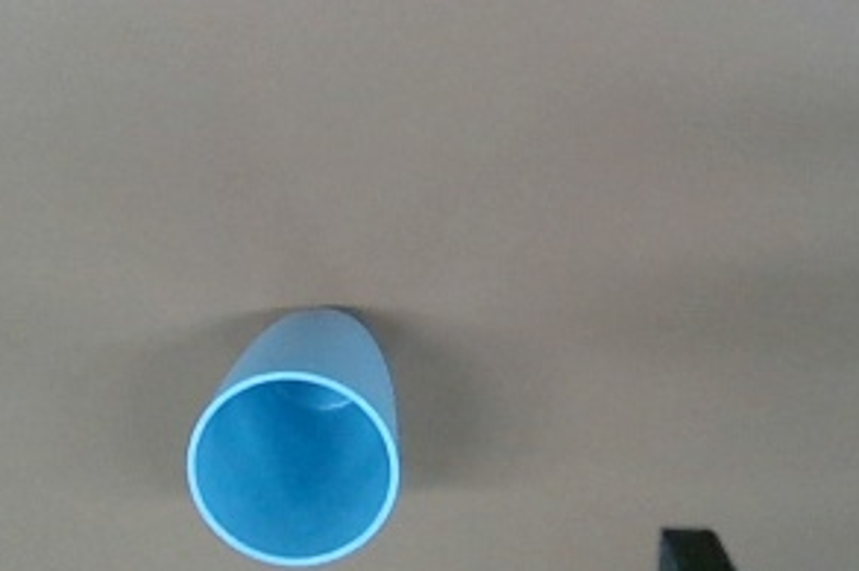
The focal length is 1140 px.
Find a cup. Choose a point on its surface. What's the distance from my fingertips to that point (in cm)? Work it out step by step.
Where the fingertips would meet: at (334, 554), depth ≈ 16.4 cm
Cup: at (294, 452), depth ≈ 48.9 cm
Ahead = object depth - fingertip depth = 48.9 - 16.4 = 32.5 cm
Right of the fingertips ≈ -3.8 cm
Down from the fingertips ≈ 7.4 cm
Total distance = √(ahead² + right² + down²) = √(32.5² + (-3.8)² + 7.4²) = 33.5 cm
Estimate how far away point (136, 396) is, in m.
0.528
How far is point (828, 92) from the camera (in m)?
0.491
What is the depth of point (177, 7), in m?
0.489
